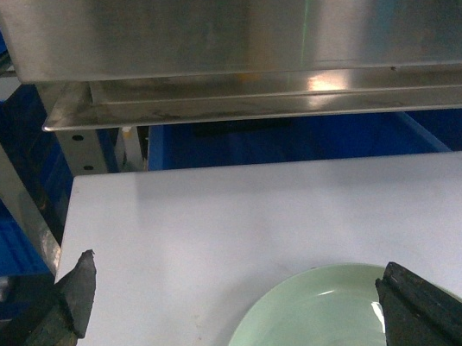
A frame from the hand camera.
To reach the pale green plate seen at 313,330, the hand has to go right.
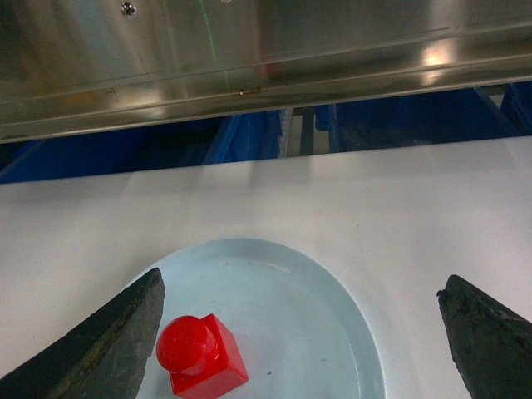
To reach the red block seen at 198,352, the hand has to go left.
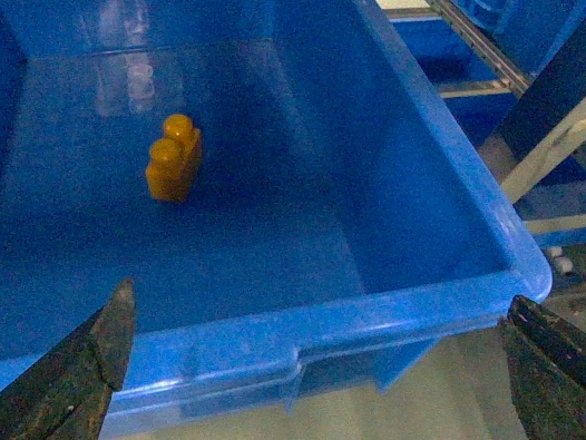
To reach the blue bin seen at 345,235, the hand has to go right.
